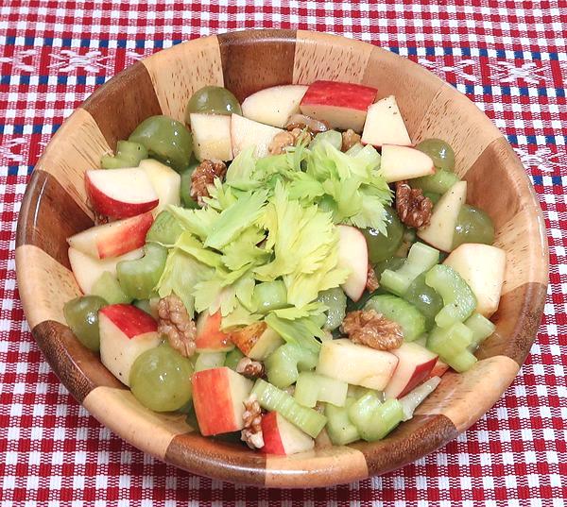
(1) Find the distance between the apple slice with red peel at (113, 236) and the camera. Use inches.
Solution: 21.1 inches
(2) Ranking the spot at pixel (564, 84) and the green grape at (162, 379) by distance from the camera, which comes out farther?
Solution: the spot at pixel (564, 84)
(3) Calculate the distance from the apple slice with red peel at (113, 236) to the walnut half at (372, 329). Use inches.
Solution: 5.0 inches
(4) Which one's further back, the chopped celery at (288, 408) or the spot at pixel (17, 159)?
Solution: the spot at pixel (17, 159)
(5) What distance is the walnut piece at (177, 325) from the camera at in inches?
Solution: 20.3 inches
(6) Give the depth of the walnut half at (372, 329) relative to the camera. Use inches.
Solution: 20.2 inches
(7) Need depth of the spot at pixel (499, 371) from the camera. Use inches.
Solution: 19.7 inches
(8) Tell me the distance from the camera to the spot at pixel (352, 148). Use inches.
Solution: 22.1 inches
